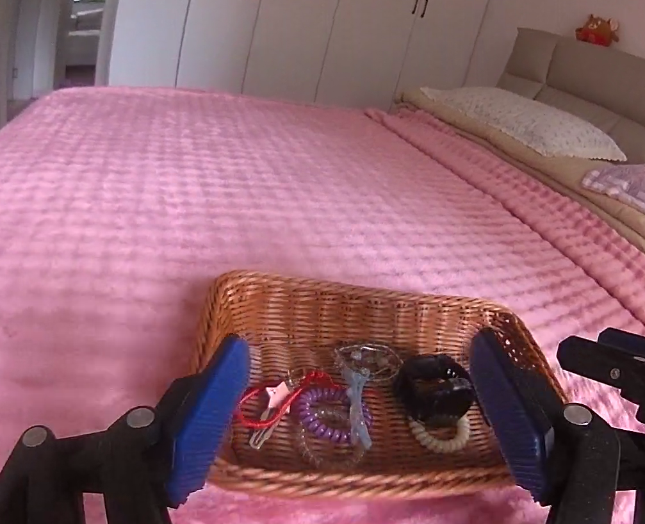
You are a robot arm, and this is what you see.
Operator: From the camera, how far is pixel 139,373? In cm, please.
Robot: It's 28.0 centimeters away.
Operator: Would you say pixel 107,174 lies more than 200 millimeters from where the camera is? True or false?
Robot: true
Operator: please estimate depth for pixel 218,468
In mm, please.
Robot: It's about 181 millimeters away.
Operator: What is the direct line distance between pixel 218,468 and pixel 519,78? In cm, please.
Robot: I'd say 196.5 centimeters.
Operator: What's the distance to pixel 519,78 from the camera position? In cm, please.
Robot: I'd say 156.8 centimeters.
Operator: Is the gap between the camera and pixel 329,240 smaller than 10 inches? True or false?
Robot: false
